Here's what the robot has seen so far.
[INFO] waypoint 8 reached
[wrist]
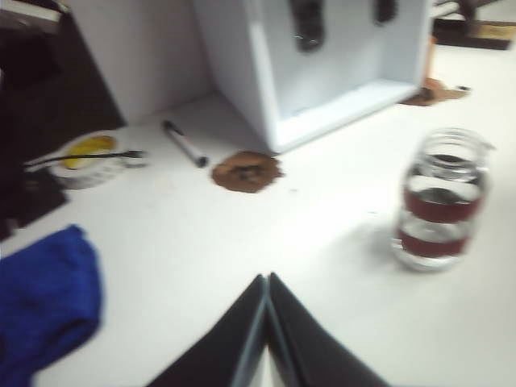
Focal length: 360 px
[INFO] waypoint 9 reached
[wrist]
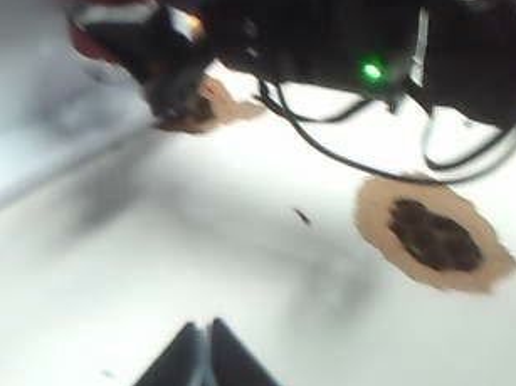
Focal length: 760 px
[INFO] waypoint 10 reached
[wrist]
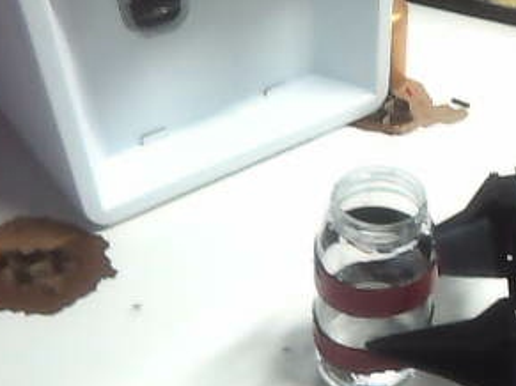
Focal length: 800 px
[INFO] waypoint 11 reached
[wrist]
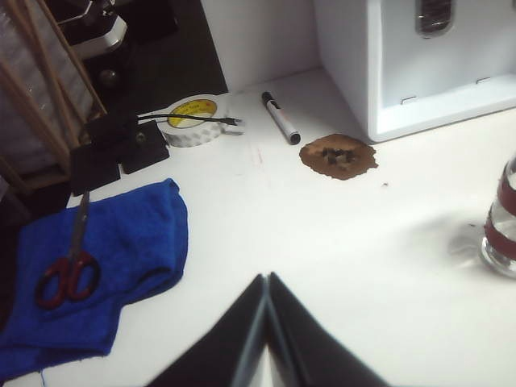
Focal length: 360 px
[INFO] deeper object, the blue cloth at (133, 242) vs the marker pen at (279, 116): the marker pen
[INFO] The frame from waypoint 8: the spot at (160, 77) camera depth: 64 cm
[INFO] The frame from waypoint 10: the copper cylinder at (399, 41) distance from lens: 66 cm
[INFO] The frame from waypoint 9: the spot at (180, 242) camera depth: 52 cm
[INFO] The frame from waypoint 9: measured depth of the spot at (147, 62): 44 cm
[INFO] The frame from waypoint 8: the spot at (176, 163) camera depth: 55 cm
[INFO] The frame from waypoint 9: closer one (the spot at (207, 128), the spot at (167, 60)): the spot at (167, 60)
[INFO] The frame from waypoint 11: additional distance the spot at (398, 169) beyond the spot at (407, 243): 7 cm
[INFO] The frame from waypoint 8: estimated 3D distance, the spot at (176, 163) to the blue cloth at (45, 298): 25 cm
